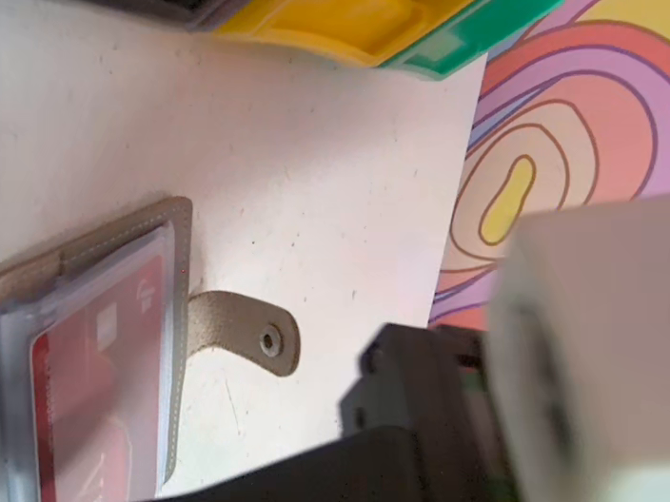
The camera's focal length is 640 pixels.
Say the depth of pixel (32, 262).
0.139 meters
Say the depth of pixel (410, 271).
0.584 meters
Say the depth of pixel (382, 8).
0.206 meters
